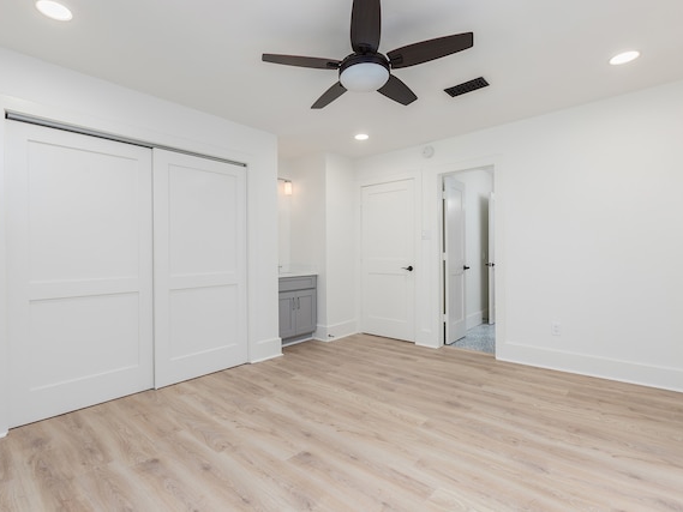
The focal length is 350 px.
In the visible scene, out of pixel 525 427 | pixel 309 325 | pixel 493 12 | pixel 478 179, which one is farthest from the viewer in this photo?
pixel 478 179

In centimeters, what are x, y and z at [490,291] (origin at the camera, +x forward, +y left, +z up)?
(589, -245, -60)

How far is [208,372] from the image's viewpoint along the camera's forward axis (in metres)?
3.41

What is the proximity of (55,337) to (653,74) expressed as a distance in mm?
5017

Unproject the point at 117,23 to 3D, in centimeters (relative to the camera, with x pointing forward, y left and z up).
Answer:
(206, 134, 139)

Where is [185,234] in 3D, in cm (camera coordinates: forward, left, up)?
(325, 147, 20)

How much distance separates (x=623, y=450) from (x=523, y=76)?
8.71 ft

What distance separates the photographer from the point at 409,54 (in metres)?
2.01

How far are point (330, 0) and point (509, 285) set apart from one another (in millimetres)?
3202

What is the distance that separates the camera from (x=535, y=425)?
2463mm

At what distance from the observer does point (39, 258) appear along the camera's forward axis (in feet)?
8.04

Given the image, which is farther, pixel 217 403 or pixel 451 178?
pixel 451 178

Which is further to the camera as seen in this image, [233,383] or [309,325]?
[309,325]

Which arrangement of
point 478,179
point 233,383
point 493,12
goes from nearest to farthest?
point 493,12 → point 233,383 → point 478,179

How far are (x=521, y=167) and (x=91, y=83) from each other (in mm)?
4012

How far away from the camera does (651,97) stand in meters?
3.11

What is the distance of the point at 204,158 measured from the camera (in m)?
3.42

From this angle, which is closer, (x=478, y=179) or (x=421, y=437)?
(x=421, y=437)

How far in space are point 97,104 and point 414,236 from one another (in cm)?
356

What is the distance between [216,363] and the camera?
3481 millimetres

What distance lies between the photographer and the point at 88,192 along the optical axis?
2678 millimetres

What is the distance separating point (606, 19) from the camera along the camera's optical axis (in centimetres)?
213

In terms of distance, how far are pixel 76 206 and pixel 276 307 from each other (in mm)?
2145
